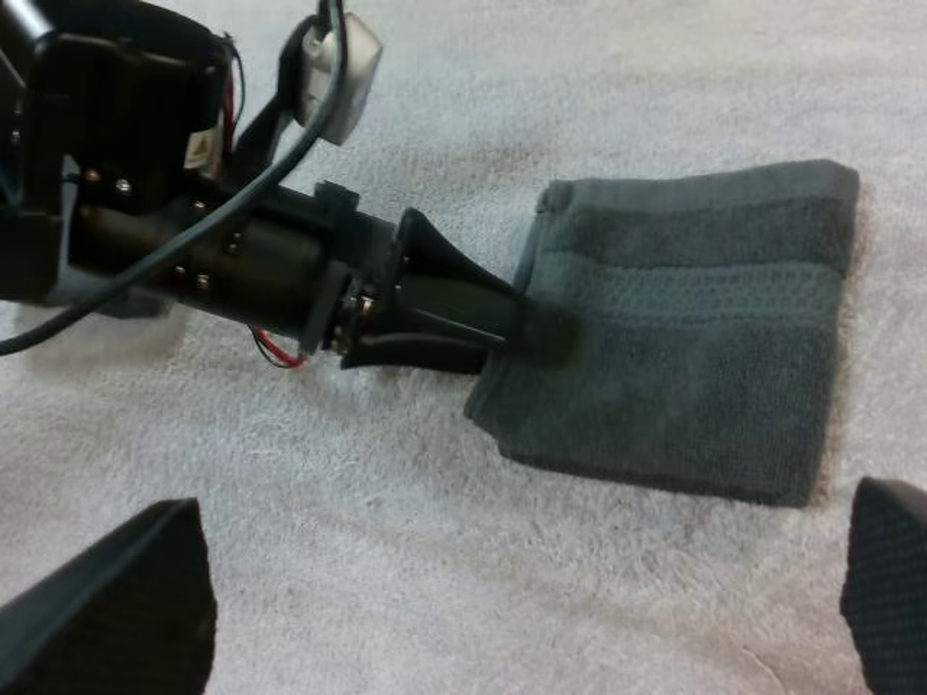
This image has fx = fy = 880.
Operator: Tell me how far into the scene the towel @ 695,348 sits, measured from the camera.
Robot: Estimated at 39.6 centimetres.
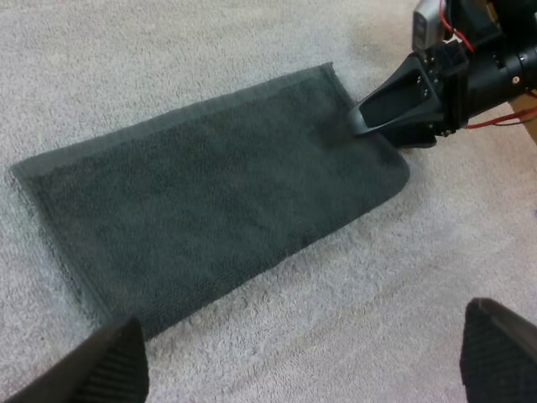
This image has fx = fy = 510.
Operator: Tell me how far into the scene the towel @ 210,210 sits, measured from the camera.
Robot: Estimated at 38.0 centimetres.
